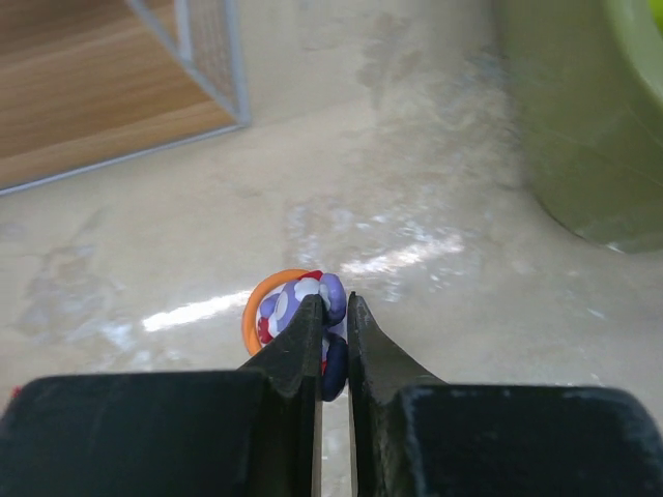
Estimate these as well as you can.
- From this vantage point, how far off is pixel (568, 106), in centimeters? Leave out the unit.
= 16.0
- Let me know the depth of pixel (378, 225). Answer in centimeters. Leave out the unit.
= 27.7
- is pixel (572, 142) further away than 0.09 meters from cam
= Yes
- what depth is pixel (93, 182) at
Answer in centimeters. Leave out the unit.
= 32.2
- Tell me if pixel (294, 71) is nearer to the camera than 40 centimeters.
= Yes
